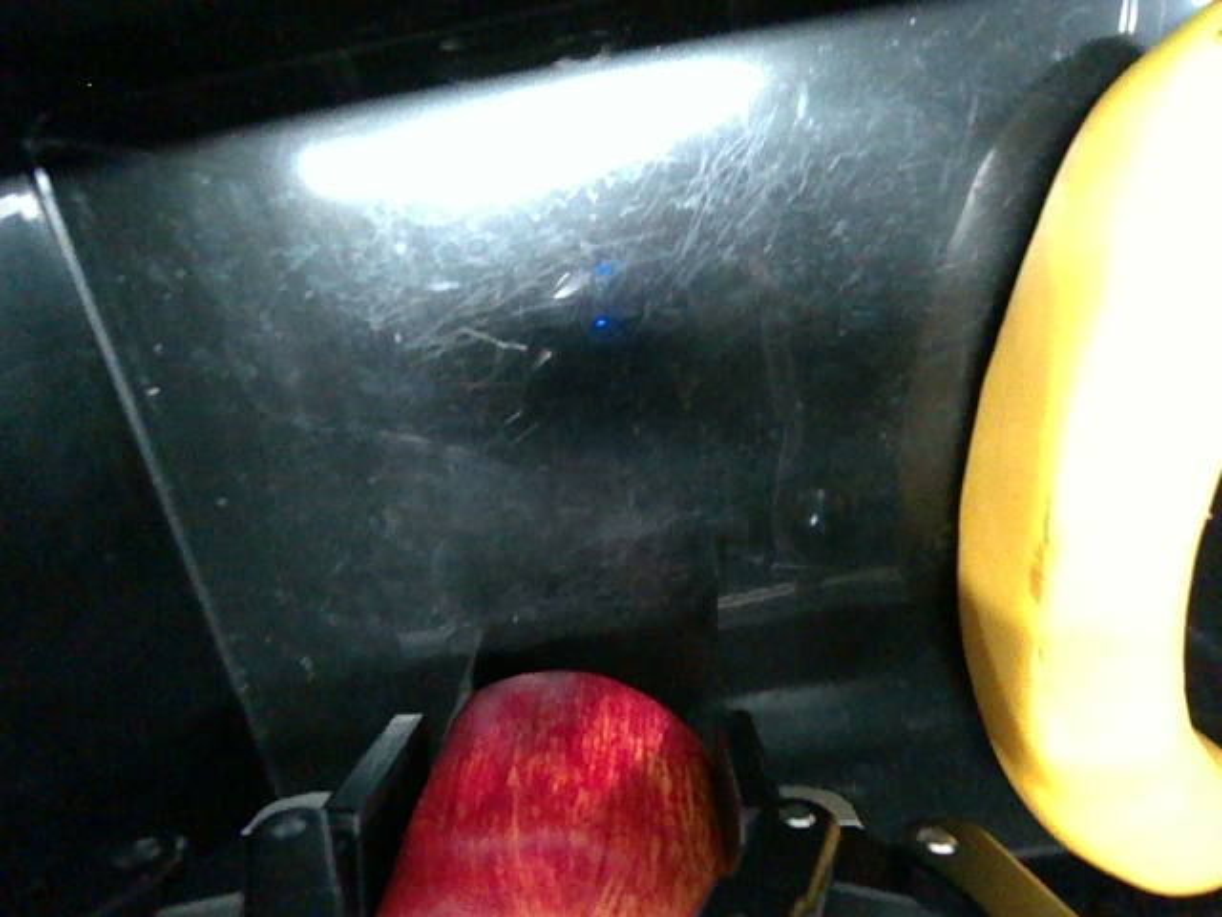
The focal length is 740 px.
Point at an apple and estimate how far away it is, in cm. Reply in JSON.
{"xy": [566, 807], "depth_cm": 12.3}
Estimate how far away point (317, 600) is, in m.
0.178
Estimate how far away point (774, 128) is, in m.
0.146
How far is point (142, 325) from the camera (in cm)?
15.8
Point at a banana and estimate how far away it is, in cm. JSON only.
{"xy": [1096, 438], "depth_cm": 12.8}
